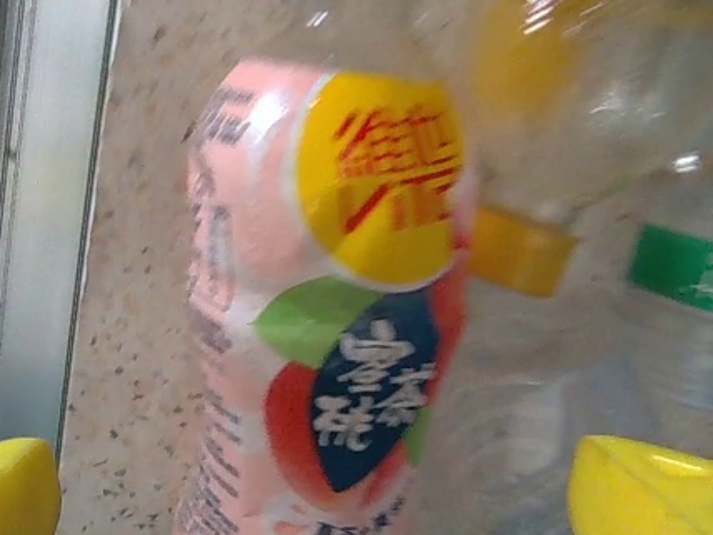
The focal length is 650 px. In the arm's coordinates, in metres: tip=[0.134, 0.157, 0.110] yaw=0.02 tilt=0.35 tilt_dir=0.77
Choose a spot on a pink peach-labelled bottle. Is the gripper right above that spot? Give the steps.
Pink peach-labelled bottle: pixel (325, 320)
Spot straight below the gripper: (259, 357)
Gap right in the picture ~ 0.012 m
Gap up in the picture ~ 0.008 m
Picture right, in the arm's axes = (cos(yaw), sin(yaw)) = (cos(0.02), sin(0.02)) = (1.000, 0.020)
Picture up, in the arm's axes = (-sin(yaw), cos(yaw)) = (-0.020, 1.000)
Move = gap right * picture right + gap up * picture up = 0.012 * (1.000, 0.020) + 0.008 * (-0.020, 1.000) = (0.012, 0.008) m
New position = tip + move = (0.134, 0.157) + (0.012, 0.008) = (0.146, 0.165) m
Distance to move = sqrt(0.012**2 + 0.008**2) = 0.014 m
Lined up (within 0.02 m)? 0.014 < 0.02, so yes
